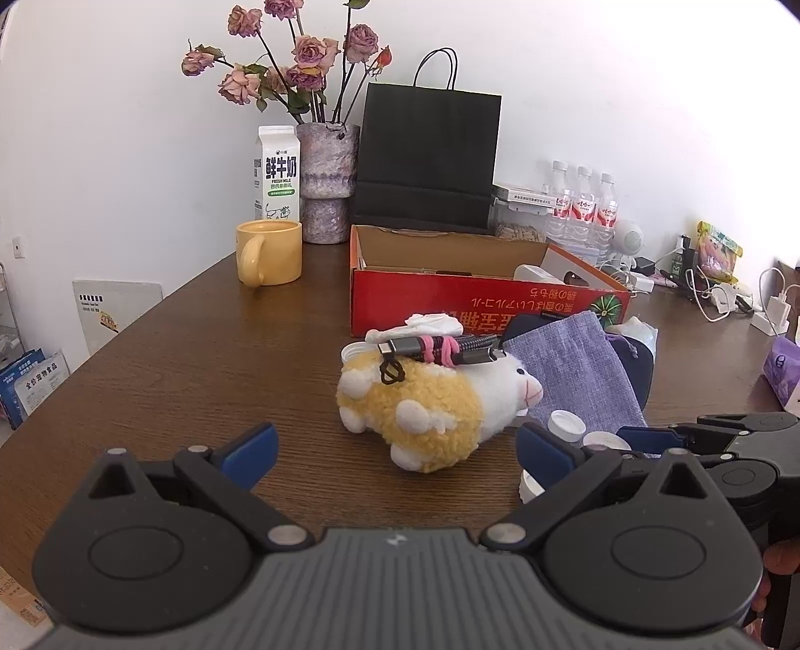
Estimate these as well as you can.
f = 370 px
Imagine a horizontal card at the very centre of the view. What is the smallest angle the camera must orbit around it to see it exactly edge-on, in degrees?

25

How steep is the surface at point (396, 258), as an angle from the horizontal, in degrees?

87

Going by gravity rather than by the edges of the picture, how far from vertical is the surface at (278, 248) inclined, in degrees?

1

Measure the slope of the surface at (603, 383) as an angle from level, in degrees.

51

